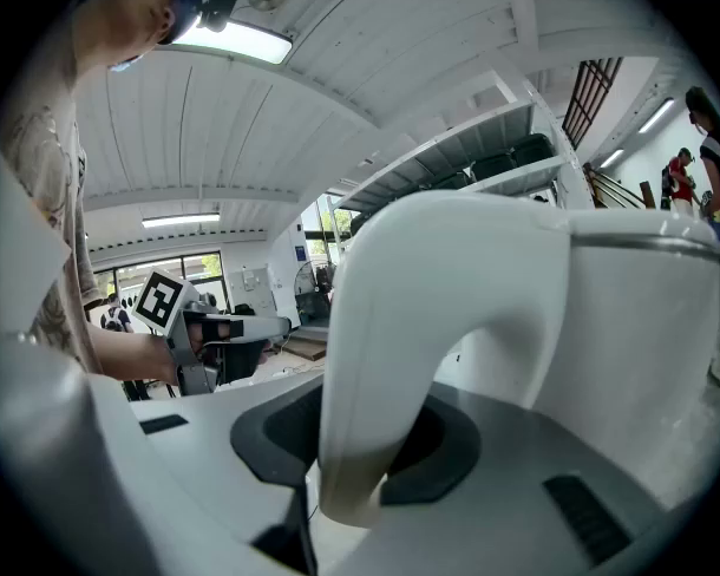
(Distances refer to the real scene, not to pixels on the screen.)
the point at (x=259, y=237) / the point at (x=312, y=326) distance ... 2.82 m
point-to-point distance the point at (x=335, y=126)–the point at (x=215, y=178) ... 1.87 m
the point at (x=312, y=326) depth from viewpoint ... 4.07 m
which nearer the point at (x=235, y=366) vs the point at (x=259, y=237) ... the point at (x=235, y=366)
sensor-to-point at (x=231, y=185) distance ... 2.23 m
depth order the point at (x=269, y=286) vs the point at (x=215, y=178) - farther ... the point at (x=269, y=286)
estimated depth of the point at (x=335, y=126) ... 1.76 m
